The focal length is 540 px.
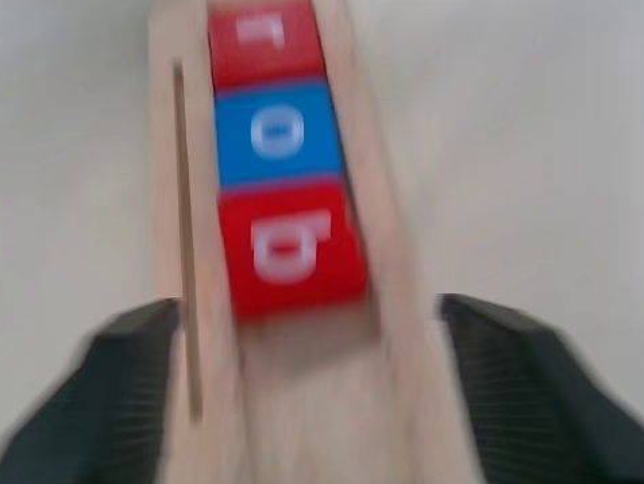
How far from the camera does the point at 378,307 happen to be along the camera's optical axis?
0.121 meters

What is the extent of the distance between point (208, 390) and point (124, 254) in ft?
0.167

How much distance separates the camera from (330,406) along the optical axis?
114mm

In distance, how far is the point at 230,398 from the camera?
4.43 inches

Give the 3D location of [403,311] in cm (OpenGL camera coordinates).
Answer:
(1.8, -1.6, -12.1)

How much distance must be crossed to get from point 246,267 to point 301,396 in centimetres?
3.4

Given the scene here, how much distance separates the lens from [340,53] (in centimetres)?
16.5

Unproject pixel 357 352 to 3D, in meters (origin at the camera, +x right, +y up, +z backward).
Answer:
(0.008, -0.024, -0.118)

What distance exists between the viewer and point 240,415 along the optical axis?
111 millimetres

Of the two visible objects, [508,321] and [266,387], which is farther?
[266,387]

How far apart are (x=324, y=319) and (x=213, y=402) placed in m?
0.030

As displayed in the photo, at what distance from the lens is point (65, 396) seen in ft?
0.221

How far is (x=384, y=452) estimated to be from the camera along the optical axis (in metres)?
0.108

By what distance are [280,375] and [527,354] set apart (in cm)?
5.9

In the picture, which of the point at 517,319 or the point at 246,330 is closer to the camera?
the point at 517,319

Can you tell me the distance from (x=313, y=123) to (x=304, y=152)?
0.010 m

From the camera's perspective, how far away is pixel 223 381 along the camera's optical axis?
11.4cm

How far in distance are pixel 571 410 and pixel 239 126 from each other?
0.345 feet

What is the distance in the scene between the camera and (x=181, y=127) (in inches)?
6.04

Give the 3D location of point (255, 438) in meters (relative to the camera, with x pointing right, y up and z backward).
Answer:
(-0.014, -0.042, -0.111)
